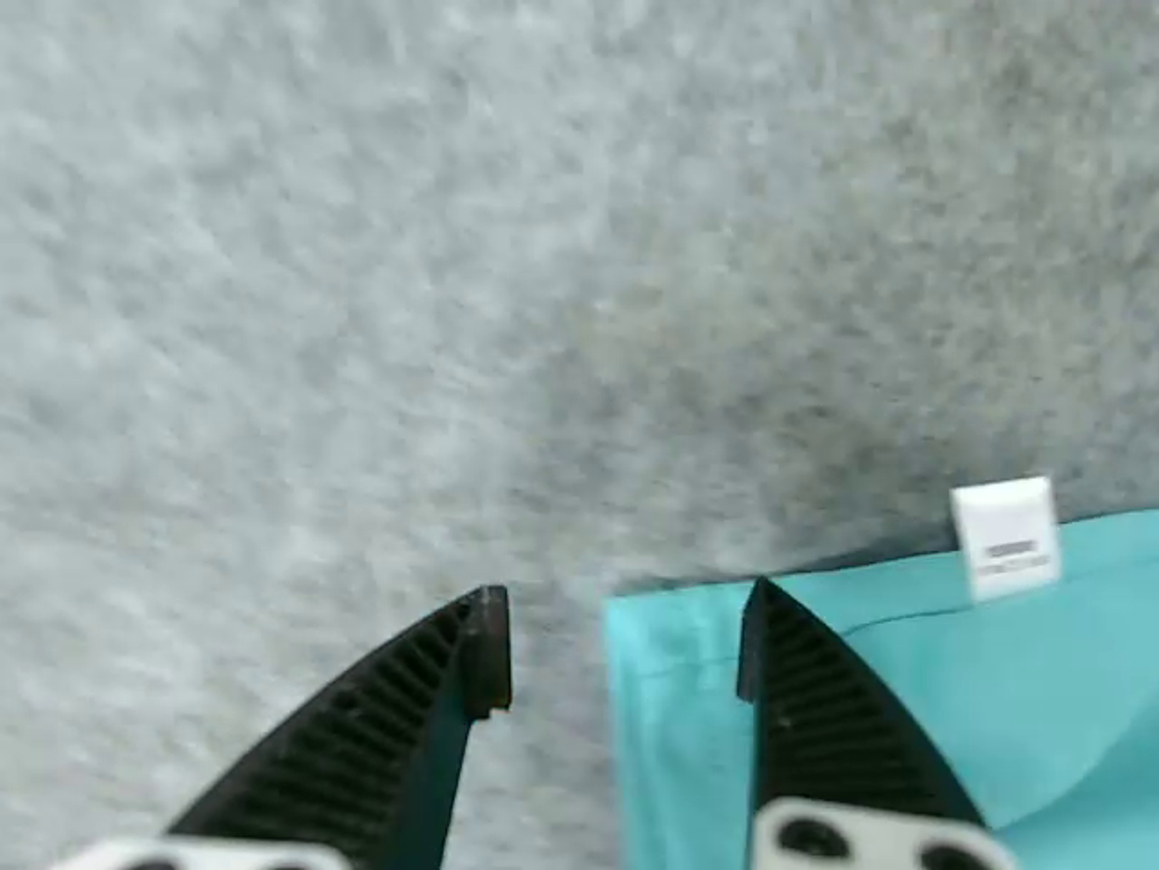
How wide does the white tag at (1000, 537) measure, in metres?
A gripper closing on the white tag at (1000, 537) needs an opening of about 0.016 m.

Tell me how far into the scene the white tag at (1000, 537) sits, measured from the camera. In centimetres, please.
The camera sees the white tag at (1000, 537) at a depth of 13.8 cm.

